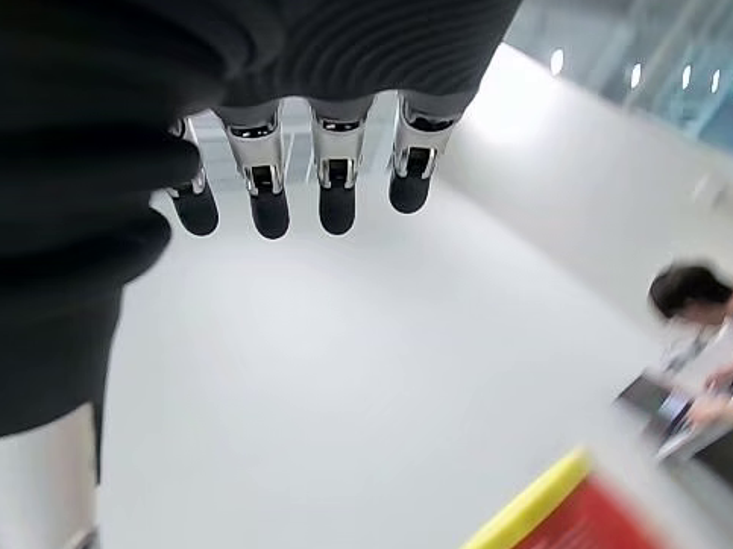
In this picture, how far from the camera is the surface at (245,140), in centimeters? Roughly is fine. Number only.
16
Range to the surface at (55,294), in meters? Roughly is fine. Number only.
0.05
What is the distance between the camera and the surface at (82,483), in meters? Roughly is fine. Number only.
0.07
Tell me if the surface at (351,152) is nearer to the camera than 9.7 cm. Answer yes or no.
No.
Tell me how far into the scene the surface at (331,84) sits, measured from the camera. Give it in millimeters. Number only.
85
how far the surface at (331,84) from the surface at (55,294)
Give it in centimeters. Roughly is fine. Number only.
6
